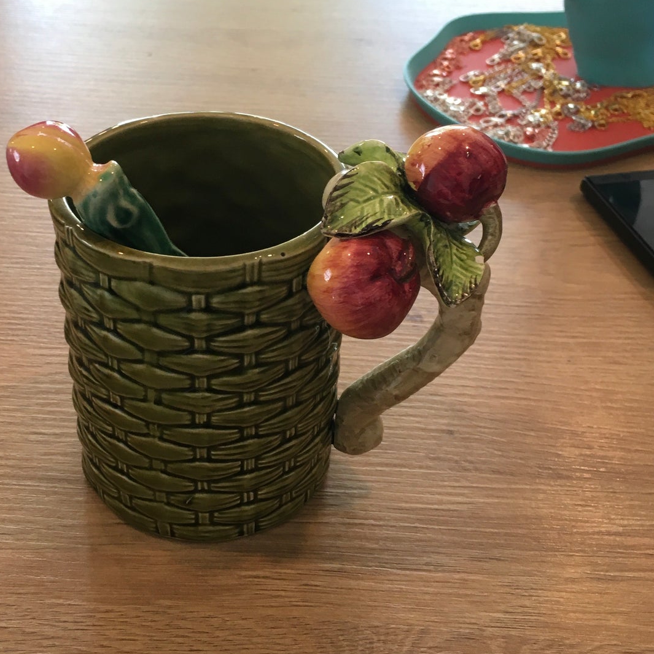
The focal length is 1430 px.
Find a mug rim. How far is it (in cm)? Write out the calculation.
Position in the image: (201, 262)
Edges: (56, 217), (340, 172)
Span in pixels = sqrt((340 - 56)^2 + (217 - 172)^2) = 288 px
Physical span: about 8.8 cm
Depth = focal length * physical span / span in pixels = 1430 * 8.8 / 288 = 43.7 cm
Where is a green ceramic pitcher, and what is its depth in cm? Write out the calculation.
Position in the image: (212, 333)
Edges: (206, 113), (223, 539)
Span in pixels = sqrt((223 - 206)^2 + (539 - 113)^2) = 426 px
Physical span: about 14.2 cm
Depth = focal length * physical span / span in pixels = 1430 * 14.2 / 426 = 47.7 cm
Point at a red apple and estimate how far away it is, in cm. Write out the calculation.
Position in the image: (365, 284)
Edges: (315, 303), (416, 262)
Span in pixels = sqrt((416 - 315)^2 + (303 - 262)^2) = 109 px
Physical span: about 3.1 cm
Depth = focal length * physical span / span in pixels = 1430 * 3.1 / 109 = 40.7 cm
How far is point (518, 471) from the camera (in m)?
0.551
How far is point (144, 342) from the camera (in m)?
0.446
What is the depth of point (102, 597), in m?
0.493
